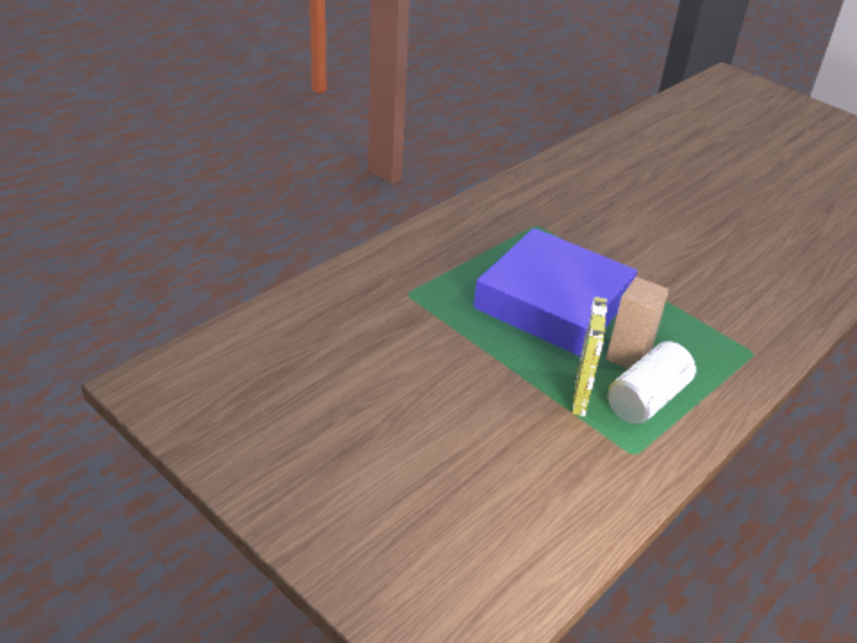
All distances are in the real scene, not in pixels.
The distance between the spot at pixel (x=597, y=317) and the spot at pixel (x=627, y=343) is 13.5 centimetres.
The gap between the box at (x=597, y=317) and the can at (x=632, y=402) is 2.4 centimetres.
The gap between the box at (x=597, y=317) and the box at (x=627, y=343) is 4.7 centimetres.
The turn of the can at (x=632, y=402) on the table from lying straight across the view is 46 degrees.
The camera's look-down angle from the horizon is 40 degrees.
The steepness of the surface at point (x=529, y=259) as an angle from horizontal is 0 degrees.
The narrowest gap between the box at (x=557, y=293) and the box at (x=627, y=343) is 2.8 centimetres.
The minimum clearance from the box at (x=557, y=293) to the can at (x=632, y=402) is 8.2 centimetres.
